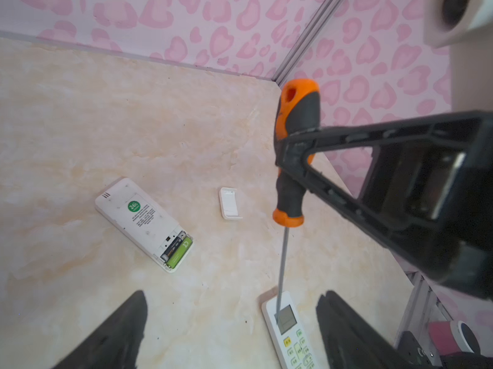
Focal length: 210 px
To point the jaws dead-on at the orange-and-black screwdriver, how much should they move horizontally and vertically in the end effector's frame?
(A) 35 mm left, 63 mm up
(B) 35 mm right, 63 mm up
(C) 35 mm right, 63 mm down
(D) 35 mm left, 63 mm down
B
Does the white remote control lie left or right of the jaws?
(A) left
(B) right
A
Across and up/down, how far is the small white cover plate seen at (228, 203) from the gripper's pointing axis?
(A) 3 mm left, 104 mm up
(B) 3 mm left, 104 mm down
B
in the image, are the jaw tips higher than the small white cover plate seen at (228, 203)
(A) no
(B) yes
A
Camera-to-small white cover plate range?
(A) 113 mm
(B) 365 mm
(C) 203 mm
B
